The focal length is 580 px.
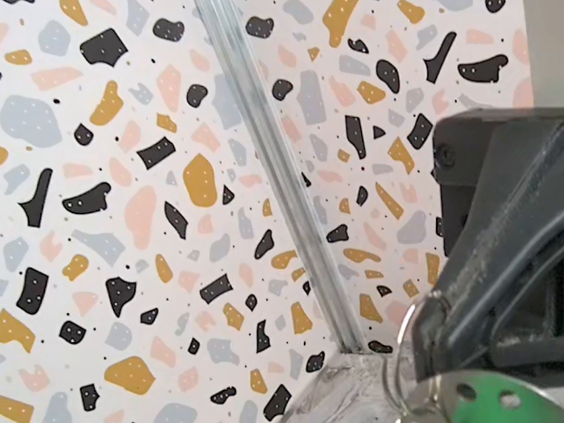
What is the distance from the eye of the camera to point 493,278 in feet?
0.376

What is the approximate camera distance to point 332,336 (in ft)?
3.147

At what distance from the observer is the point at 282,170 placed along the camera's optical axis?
2.952 feet

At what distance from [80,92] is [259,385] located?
42.7cm

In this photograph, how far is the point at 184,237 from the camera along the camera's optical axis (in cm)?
79.3

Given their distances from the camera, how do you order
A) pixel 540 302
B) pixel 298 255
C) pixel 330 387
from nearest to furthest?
pixel 540 302 → pixel 330 387 → pixel 298 255

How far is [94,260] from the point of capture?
2.323 ft

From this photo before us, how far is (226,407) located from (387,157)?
389mm

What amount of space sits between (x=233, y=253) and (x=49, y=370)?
0.924ft

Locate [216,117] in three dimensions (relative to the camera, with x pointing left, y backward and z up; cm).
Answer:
(8.4, -85.3, 11.6)

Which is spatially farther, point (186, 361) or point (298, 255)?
point (298, 255)

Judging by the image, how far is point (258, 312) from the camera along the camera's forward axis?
0.862 meters

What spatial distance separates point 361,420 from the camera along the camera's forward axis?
74.5 centimetres

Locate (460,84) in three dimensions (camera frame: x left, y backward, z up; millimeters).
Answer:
(-217, -691, 138)

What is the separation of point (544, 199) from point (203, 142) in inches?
28.61

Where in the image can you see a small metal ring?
(405, 343)

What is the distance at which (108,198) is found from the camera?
729mm

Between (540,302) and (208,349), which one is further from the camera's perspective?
(208,349)
